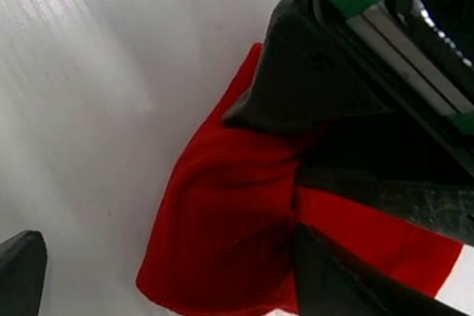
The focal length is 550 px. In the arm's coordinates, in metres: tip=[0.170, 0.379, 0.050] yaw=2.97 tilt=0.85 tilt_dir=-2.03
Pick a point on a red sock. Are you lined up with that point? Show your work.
Red sock: at (218, 222)
Where the gripper would land if it went straight down: (160, 235)
Offset right in the image ≈ 0.014 m
Offset up in the image ≈ 0.005 m
Image right, in the arm's axes = (cos(yaw), sin(yaw)) = (cos(2.97), sin(2.97)) = (-0.985, 0.171)
Image up, in the arm's axes = (-sin(yaw), cos(yaw)) = (-0.171, -0.985)
Move = offset right · image right + offset up · image up = 0.014 · (-0.985, 0.171) + 0.005 · (-0.171, -0.985) = (-0.015, -0.003) m
Goal = tip + move = (0.170, 0.379) + (-0.015, -0.003) = (0.155, 0.376) m
Length of the move = √((-0.015)² + (-0.003)²) = 0.015 m
Lined up (within 0.02 m)? 0.015 < 0.02, so yes
